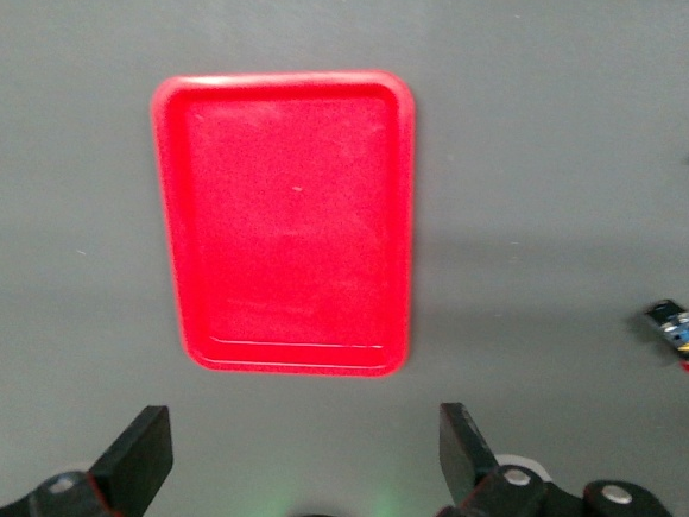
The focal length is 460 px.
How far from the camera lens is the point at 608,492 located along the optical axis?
3.85 inches

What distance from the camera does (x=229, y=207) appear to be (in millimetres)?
517

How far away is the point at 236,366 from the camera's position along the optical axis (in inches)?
21.57

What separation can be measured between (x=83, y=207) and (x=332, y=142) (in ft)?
1.002

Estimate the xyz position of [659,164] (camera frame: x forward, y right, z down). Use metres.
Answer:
(0.463, 0.316, -0.094)

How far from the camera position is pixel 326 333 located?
0.550 m

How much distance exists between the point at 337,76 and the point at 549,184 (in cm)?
24.2

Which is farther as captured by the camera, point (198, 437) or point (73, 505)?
point (198, 437)

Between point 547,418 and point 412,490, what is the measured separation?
0.653 feet

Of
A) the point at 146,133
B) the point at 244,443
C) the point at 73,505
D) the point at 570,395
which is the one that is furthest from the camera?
the point at 244,443

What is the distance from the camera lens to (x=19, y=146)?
520mm

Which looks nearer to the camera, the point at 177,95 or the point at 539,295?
the point at 177,95

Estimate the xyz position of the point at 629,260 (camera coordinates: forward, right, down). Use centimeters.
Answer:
(49.5, 30.5, 0.2)

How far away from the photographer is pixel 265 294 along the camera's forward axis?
1.786ft

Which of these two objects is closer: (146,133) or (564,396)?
(146,133)

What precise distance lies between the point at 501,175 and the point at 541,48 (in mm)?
124

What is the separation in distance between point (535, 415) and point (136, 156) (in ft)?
1.835

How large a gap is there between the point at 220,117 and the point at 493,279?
1.136 ft

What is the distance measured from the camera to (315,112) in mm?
477

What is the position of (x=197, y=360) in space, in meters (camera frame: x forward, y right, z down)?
(0.552, -0.178, 0.123)

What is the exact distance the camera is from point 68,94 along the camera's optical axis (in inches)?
19.55

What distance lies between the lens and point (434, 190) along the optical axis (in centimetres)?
49.1

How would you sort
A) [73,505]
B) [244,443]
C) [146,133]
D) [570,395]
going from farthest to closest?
[244,443] > [570,395] > [146,133] > [73,505]
